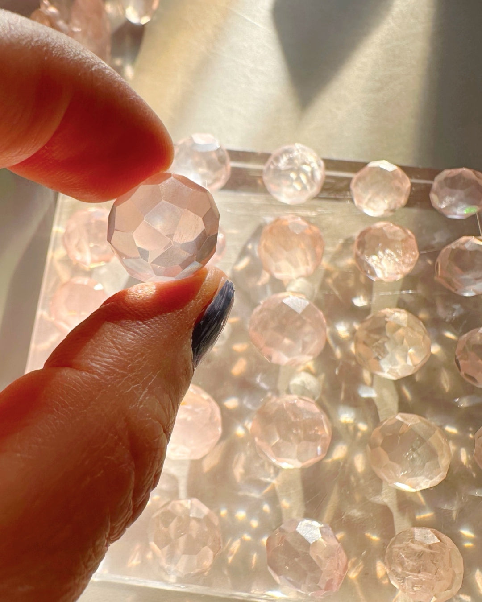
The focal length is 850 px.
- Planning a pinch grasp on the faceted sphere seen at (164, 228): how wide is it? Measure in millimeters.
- Approx. 15 mm
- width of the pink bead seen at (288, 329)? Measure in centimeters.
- Approx. 1.4 cm
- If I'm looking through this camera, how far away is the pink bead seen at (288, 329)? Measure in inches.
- Approx. 5.8 in
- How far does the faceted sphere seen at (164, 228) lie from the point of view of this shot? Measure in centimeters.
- Approx. 11.4 cm
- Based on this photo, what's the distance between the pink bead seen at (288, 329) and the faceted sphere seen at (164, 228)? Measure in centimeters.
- Approx. 4.0 cm
